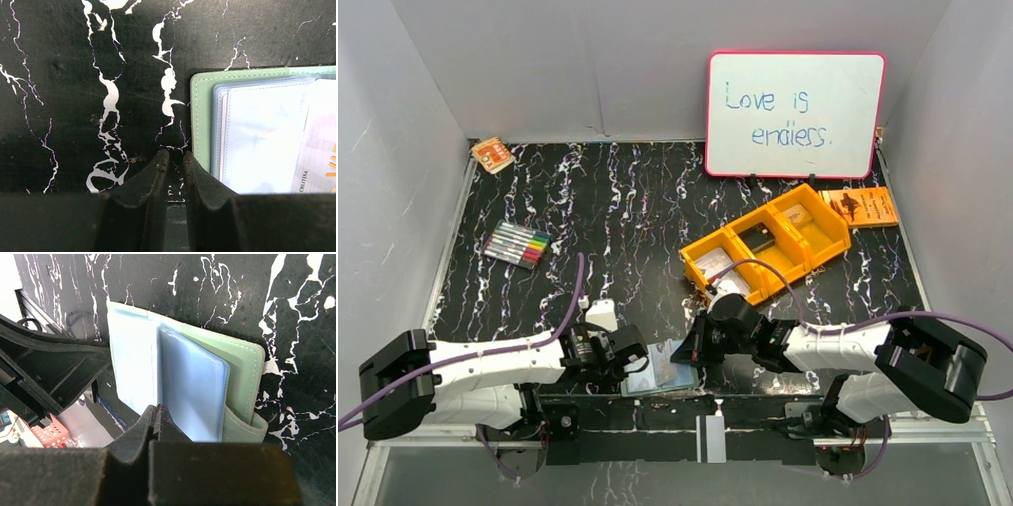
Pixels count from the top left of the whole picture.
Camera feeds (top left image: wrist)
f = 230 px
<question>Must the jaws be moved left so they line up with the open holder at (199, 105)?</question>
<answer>No</answer>
